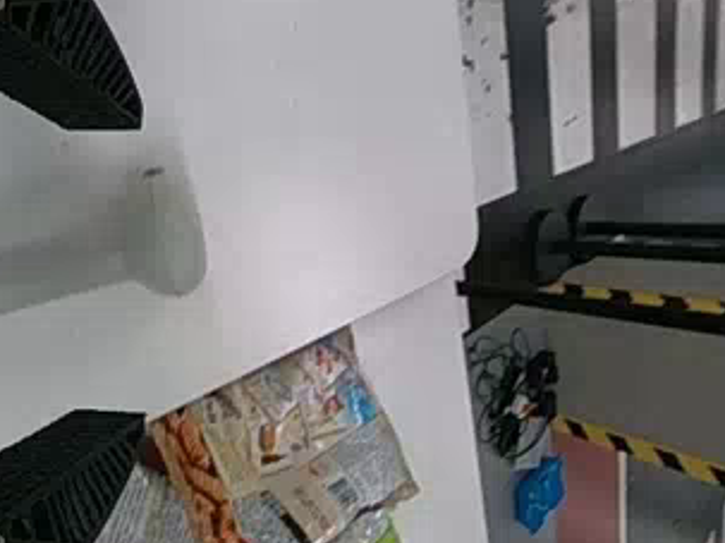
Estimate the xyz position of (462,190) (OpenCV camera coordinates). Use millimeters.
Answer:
(100, -83, 531)

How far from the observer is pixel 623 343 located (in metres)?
2.169

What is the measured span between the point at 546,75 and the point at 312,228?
6.859ft

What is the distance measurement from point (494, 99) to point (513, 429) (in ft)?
4.288

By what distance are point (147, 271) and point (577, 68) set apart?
8.173 feet

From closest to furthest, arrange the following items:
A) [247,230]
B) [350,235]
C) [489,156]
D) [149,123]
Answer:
[149,123], [247,230], [350,235], [489,156]

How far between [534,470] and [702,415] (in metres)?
0.708

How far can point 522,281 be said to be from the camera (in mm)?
2217

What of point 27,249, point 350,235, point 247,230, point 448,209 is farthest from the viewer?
point 448,209

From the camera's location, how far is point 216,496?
1.169 ft

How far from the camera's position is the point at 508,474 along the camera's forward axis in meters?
2.263

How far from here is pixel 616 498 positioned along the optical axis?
2.464 m

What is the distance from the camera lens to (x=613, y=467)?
7.954 ft

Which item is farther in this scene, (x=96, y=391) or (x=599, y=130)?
(x=599, y=130)

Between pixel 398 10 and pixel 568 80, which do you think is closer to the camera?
pixel 398 10

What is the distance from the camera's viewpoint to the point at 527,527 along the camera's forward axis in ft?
7.588

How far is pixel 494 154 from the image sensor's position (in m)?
1.956

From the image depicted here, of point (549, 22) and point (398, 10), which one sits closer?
point (398, 10)

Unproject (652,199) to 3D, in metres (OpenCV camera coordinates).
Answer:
(1.750, -0.438, 3.227)

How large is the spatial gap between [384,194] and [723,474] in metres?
2.196

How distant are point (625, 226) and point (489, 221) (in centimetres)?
84.2

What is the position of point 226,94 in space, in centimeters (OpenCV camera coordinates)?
(-9.0, -11.7, 33.7)

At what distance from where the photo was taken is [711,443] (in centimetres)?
200.2
